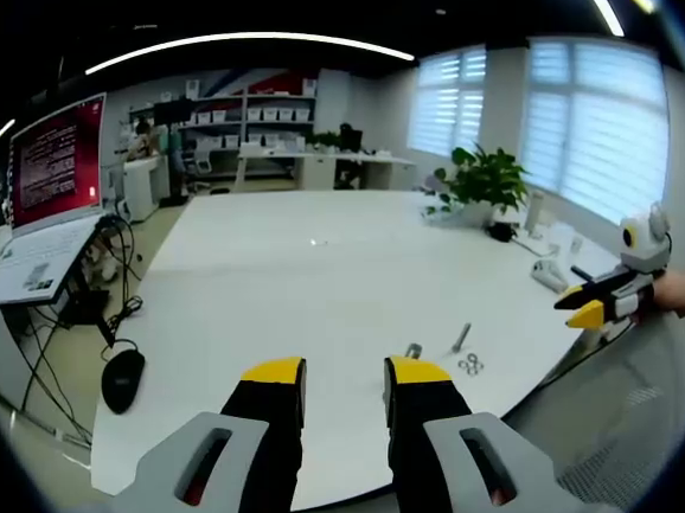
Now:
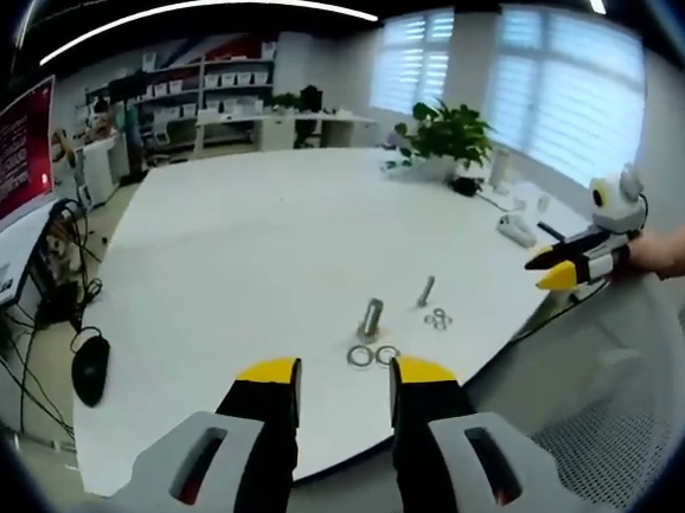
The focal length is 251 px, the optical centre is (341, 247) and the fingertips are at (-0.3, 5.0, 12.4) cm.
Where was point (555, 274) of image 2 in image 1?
[583, 313]
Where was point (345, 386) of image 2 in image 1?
[377, 423]
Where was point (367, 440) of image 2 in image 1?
[383, 478]
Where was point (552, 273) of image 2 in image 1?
[581, 312]
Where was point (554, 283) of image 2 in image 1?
[582, 322]
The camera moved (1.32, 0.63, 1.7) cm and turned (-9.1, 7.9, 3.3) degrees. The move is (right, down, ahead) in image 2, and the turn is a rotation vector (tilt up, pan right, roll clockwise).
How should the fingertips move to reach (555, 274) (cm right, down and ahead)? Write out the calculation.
Same point in image 1: (583, 313)
Lens distortion: too large to triangulate
Estimated depth ≈ 19.4 cm
Right of the camera ≈ 22.8 cm
Down from the camera ≈ 2.9 cm
Offset = (right, down, depth) - fingertips = (22.8, 2.9, 19.4) - (-0.3, 5.0, 12.4) = (23.1, -2.1, 7.0) cm
Between the fingers? no
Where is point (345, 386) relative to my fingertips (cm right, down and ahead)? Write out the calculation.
Same point in image 1: (377, 423)
Lens distortion: too large to triangulate
Estimated depth ≈ 26.9 cm
Right of the camera ≈ 0.5 cm
Down from the camera ≈ 16.8 cm
Offset = (right, down, depth) - fingertips = (0.5, 16.8, 26.9) - (-0.3, 5.0, 12.4) = (0.8, 11.8, 14.5) cm
Between the fingers? no
